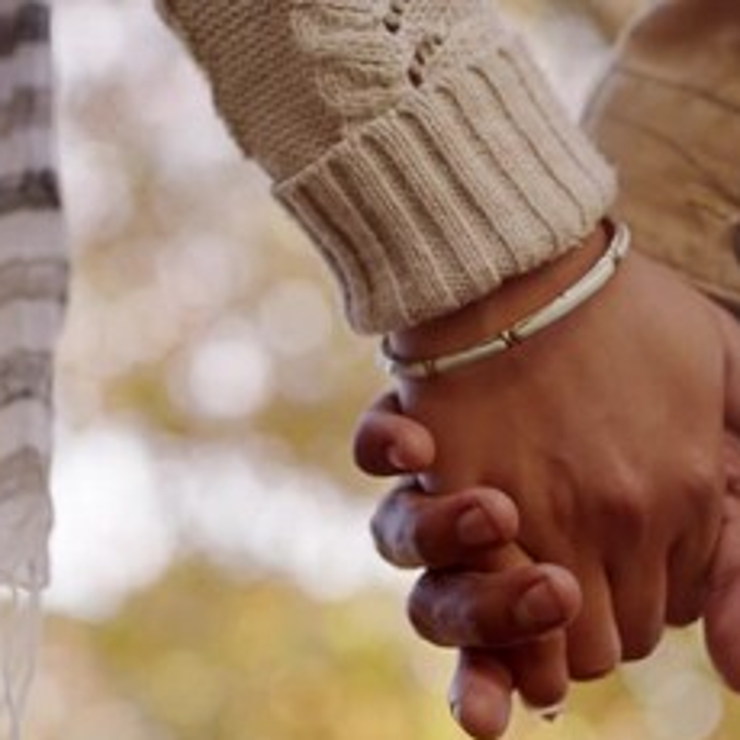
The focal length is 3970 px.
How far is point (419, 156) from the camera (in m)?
1.035
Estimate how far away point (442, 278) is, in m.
1.041
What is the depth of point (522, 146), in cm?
105.6
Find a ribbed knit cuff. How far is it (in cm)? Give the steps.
Location: (452, 194)
Edges: (326, 259), (577, 130)
Size in pixels = √((577 - 326)² + (259 - 130)²) = 282 px
Real size ≈ 7.4 cm
Distance = focal length × real size / size in pixels = 3970 × 7.4 / 282 = 104.2 cm
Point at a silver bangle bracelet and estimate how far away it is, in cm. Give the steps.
Location: (522, 323)
Edges: (390, 374), (629, 252)
Size in pixels = √((629 - 390)² + (374 - 252)²) = 268 px
Real size ≈ 7.3 cm
Distance = focal length × real size / size in pixels = 3970 × 7.3 / 268 = 108.1 cm
